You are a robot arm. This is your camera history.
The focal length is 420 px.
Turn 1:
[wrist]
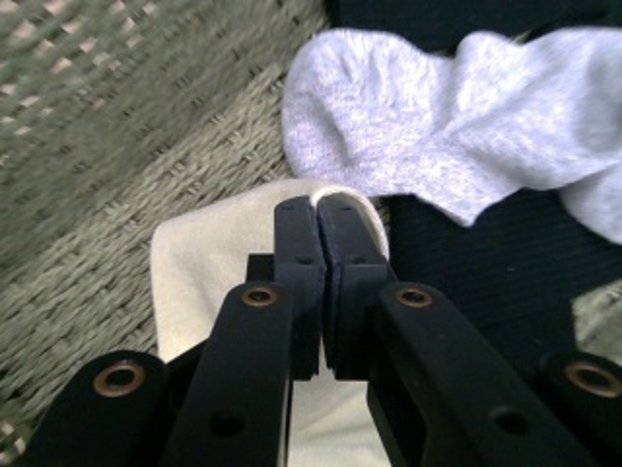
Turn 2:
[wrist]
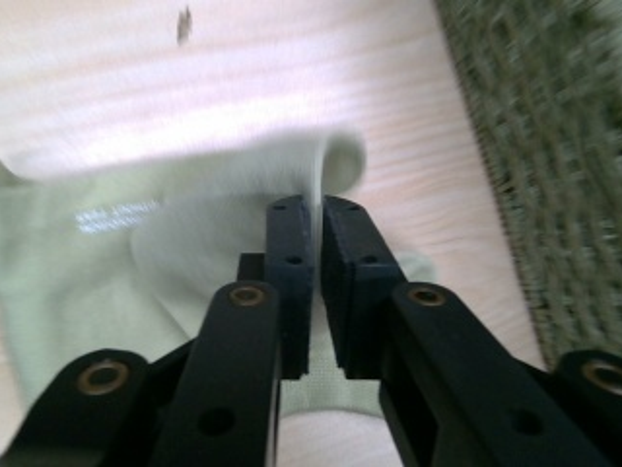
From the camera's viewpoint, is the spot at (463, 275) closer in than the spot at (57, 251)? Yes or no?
No

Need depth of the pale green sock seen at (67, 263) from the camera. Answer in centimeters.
15.6

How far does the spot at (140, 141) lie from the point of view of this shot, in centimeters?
17.1

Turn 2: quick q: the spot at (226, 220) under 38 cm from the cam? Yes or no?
Yes

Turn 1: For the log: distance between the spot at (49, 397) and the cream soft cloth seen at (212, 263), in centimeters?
8.5

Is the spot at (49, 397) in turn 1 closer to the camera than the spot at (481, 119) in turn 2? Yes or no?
Yes

